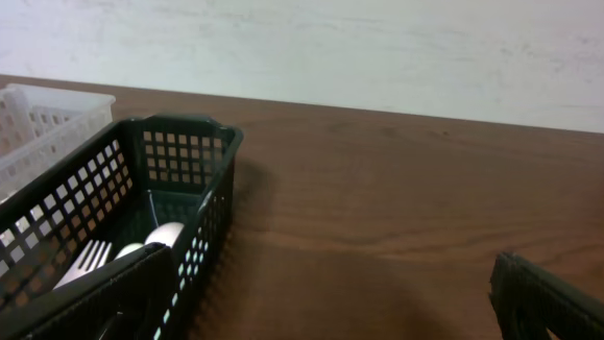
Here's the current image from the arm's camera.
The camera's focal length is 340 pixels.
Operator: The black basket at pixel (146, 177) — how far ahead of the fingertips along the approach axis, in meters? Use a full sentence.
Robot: Projected onto the approach axis, the distance from the fingertips to the black basket at pixel (146, 177) comes to 0.243 meters.
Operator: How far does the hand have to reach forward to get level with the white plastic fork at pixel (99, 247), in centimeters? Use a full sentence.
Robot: Depth-wise, along the approach, the white plastic fork at pixel (99, 247) lies in front of the fingers by 15.4 centimeters.
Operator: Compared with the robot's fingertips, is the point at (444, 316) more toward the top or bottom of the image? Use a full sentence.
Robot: The point at (444, 316) is closer to the bottom edge than the robot's fingertips.
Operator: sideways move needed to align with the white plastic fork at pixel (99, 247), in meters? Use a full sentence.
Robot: The sideways correction needed to align the end effector with the white plastic fork at pixel (99, 247) is 0.198 meters to the left.
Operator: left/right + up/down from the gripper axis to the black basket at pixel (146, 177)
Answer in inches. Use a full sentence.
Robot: The sideways and vertical offset from the gripper's axis to the black basket at pixel (146, 177) is 7.8 inches to the left and 4.1 inches down.
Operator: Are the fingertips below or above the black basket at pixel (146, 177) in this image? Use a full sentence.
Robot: The fingertips appear below the black basket at pixel (146, 177) in the image.
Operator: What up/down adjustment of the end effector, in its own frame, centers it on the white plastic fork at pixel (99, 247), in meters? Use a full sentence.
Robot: For the arm to point straight at the white plastic fork at pixel (99, 247), its up/down shift in gripper coordinates is 0.124 meters down.
